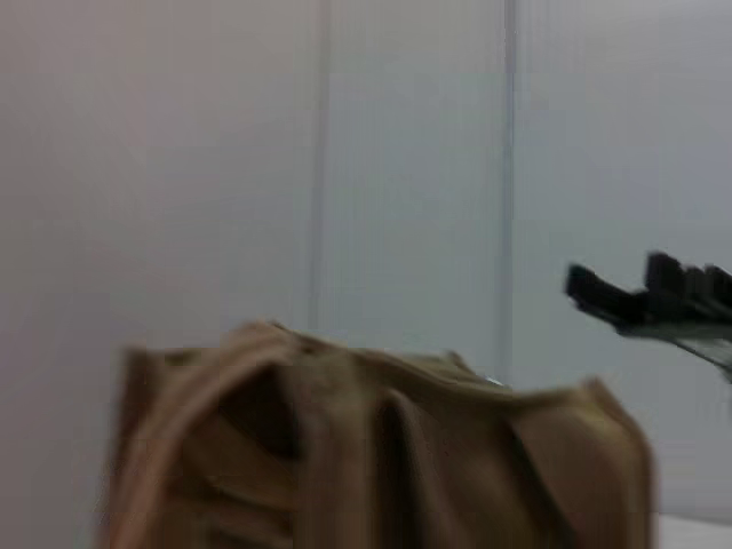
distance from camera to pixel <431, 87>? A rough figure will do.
about 74 cm
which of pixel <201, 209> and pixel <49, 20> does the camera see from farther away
pixel <201, 209>
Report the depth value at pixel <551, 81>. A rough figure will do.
about 78 cm
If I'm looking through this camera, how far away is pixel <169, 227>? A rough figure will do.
about 52 cm
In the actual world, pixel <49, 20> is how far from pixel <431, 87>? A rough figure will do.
about 40 cm
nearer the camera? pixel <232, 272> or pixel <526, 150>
pixel <232, 272>
